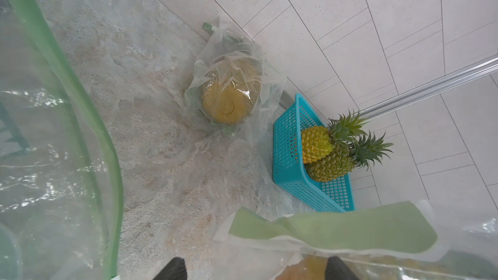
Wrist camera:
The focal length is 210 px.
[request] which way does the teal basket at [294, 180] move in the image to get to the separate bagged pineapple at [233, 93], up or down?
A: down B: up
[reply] B
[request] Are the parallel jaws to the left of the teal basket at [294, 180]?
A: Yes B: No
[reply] A
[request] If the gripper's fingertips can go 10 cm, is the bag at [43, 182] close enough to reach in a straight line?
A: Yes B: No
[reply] B
